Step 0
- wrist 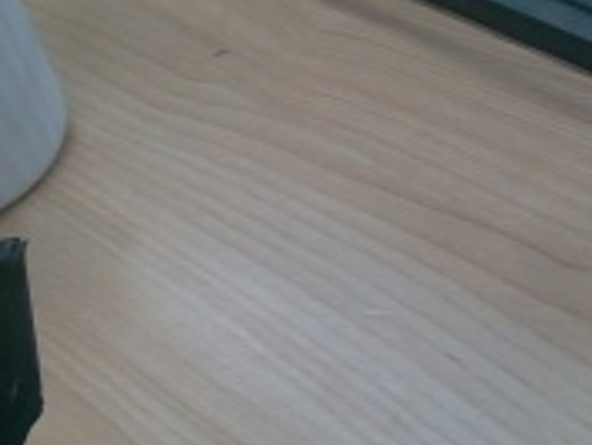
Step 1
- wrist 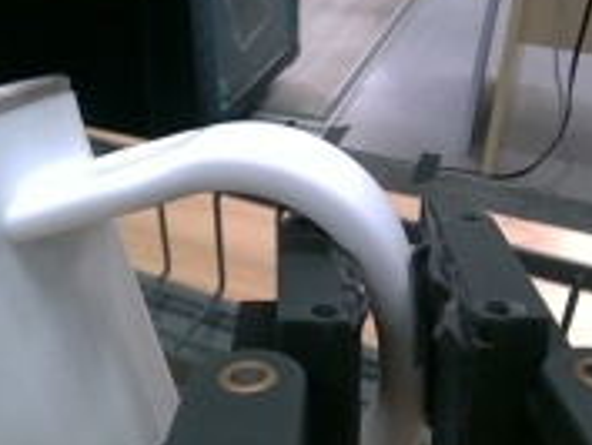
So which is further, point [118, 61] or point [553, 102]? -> point [553, 102]
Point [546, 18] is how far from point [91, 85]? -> approx. 0.929 m
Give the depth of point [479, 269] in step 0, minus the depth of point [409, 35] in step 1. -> -2.252 m
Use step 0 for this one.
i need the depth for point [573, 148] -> approx. 0.247 m
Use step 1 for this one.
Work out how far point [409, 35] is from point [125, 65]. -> approx. 1.322 m
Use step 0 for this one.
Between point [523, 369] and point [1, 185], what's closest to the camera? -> point [523, 369]
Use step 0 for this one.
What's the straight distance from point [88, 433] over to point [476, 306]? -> approx. 0.118 m
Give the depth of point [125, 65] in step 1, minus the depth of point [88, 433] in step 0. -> 1.213 m
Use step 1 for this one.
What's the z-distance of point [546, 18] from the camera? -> approx. 1.460 m
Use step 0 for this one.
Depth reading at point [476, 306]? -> approx. 0.216 m
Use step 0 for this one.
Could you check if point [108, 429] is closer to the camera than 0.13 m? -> no
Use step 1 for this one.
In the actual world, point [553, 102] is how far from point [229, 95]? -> approx. 0.868 m
